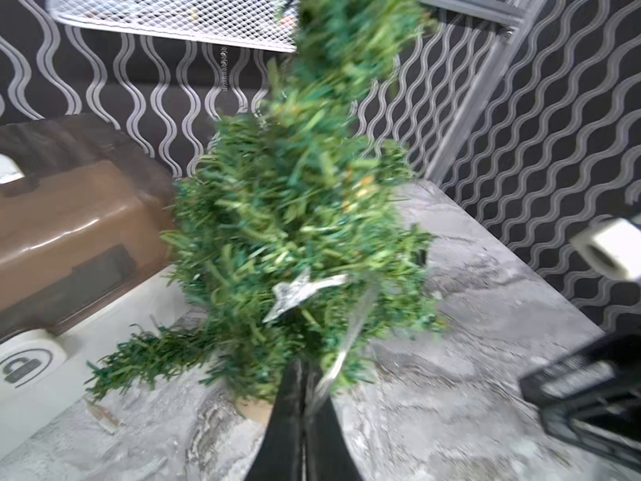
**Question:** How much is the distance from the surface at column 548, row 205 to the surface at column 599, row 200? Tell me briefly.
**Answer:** approx 9 centimeters

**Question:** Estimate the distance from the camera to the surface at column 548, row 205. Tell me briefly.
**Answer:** The surface at column 548, row 205 sits about 65 centimeters away.

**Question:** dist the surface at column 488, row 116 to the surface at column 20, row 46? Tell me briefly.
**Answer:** That's roughly 93 centimeters.

